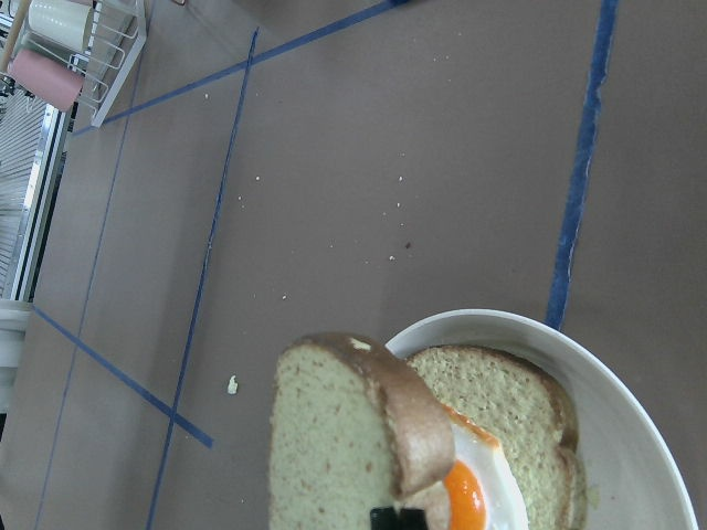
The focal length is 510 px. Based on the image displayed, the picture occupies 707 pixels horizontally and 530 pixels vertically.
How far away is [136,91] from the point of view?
87.2 cm

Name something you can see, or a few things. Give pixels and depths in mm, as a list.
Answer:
- orange yolk [466, 494]: 155 mm
- held slice [331, 442]: 156 mm

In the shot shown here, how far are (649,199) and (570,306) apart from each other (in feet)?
0.20

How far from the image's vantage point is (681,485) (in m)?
0.19

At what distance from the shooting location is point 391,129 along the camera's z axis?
38.0 cm

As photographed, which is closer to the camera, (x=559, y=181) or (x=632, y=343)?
(x=632, y=343)

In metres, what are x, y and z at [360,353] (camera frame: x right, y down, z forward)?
(0.002, 0.028, 0.158)

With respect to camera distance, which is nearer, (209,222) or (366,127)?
(366,127)

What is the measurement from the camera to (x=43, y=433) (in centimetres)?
89.8

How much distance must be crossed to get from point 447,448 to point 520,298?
148 mm

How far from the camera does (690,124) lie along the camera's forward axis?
0.23m

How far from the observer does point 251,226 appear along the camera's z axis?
50.5cm

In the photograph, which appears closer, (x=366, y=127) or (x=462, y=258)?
(x=462, y=258)

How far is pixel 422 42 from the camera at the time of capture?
372mm

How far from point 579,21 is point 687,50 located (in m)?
0.06

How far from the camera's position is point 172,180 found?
0.68 metres

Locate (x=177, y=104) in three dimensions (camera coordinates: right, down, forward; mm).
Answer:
(-249, -223, 715)
